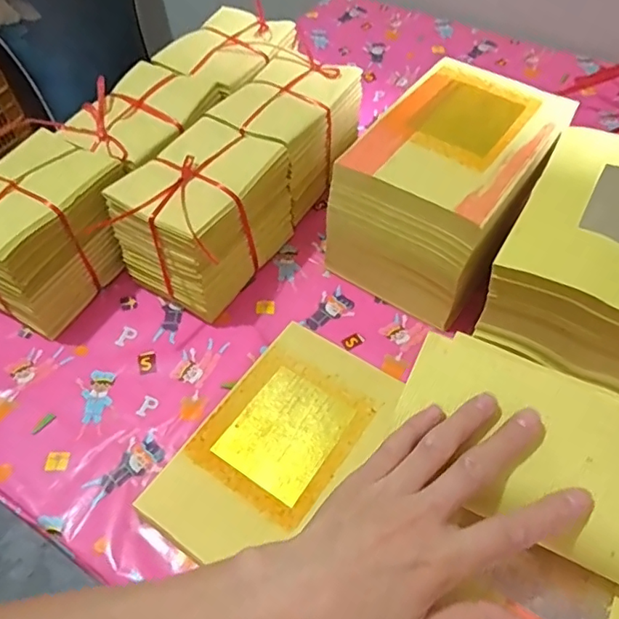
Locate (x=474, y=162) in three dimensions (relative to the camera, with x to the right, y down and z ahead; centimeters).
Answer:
(15.8, -14.1, 52.7)

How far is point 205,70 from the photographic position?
0.68 metres

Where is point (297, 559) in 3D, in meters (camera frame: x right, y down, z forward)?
(-0.006, 0.120, 0.265)

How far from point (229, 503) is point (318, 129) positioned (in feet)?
1.36

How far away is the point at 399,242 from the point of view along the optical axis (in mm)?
541

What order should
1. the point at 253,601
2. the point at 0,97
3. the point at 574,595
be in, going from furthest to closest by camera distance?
the point at 0,97 > the point at 574,595 > the point at 253,601

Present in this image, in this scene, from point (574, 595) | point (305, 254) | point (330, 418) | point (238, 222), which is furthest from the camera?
point (305, 254)

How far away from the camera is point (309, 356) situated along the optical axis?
54.9 cm

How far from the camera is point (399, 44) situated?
3.062ft

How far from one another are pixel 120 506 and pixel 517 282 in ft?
1.31

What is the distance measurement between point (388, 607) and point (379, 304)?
39.5cm

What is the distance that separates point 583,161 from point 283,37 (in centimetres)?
42.2

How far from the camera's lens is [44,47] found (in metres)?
1.13

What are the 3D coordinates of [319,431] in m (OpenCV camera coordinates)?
(0.009, 0.112, 0.503)

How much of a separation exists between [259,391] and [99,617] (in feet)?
0.89

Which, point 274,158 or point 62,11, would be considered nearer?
point 274,158

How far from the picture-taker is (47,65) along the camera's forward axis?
3.807 ft

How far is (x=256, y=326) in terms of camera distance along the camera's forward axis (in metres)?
0.60

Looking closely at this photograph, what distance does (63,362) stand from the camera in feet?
1.91

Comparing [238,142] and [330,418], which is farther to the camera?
[238,142]

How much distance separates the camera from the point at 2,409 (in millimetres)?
551

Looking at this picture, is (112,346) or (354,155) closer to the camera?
(354,155)

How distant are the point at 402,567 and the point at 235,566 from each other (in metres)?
0.08
